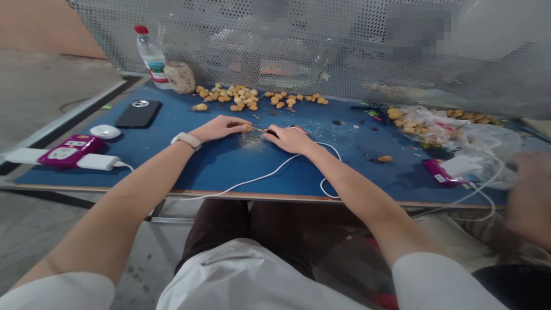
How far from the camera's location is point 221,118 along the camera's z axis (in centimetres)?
42.1

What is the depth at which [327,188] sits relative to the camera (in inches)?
15.64

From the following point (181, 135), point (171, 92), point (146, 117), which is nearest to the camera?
point (181, 135)

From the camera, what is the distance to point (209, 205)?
57.9cm

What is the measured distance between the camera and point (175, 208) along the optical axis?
1071 mm

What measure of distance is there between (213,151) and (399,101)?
0.96 m

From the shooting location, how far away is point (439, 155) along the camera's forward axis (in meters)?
0.57

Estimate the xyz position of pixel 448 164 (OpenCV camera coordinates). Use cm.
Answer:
(47.1, 3.4, 48.1)

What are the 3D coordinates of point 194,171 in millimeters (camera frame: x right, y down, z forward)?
(-189, 50, 376)

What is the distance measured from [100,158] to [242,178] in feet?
1.00

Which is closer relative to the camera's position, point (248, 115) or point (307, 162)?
point (307, 162)

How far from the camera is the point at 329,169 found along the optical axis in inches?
15.35

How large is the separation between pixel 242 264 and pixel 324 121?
1.991 ft

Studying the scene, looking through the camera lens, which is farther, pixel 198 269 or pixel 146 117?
pixel 146 117

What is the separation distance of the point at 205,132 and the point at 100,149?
25.7cm

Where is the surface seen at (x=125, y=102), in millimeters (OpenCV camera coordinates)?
(-490, -228, 507)

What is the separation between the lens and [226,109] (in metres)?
0.56

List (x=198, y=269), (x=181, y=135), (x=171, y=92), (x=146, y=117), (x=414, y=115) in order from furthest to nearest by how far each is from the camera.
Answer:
(x=414, y=115)
(x=171, y=92)
(x=146, y=117)
(x=198, y=269)
(x=181, y=135)

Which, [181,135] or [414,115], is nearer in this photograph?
[181,135]

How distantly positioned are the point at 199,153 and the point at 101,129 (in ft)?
0.82

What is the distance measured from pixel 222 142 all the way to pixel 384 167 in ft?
1.55

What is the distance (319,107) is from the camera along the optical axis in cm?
66.9

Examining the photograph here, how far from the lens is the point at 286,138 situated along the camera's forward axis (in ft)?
1.37
